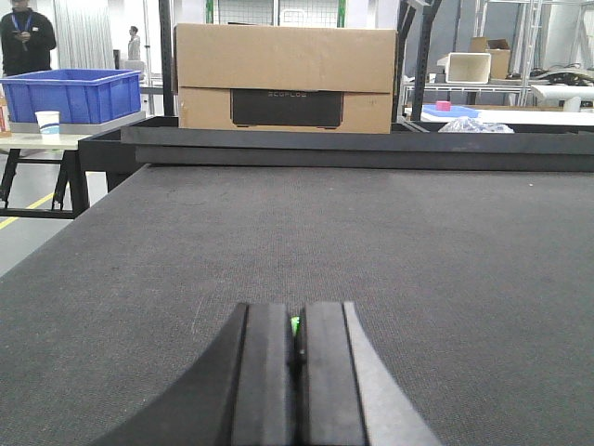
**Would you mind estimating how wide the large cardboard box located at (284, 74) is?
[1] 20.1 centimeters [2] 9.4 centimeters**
1

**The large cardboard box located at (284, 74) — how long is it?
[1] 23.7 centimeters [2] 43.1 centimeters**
2

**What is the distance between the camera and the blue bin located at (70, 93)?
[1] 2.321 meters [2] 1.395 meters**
2

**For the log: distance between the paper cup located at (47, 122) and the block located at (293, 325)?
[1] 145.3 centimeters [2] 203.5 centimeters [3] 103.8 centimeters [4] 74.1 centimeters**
1

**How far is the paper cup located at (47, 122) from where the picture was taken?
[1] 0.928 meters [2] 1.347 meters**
2

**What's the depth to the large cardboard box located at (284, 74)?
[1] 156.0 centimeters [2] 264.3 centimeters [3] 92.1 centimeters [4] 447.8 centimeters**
3

